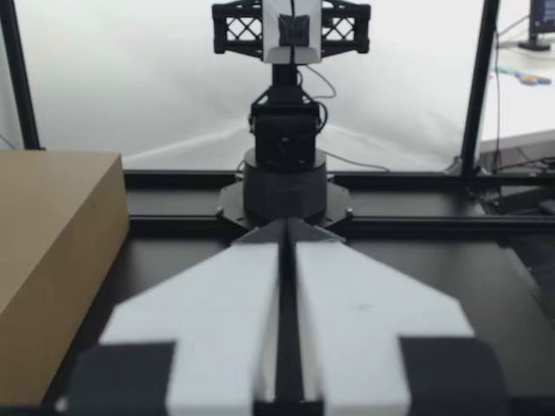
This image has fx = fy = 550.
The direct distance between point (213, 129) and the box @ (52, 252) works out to 0.541 m.
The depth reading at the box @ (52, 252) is 0.527 m.
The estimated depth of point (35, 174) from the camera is 0.661 m.
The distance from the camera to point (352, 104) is 1.015 m.
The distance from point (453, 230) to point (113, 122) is 0.594 m.
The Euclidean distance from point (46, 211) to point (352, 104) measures 0.600 m.
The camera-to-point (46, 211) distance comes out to 0.581 m.
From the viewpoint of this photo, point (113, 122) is 0.957 m away.
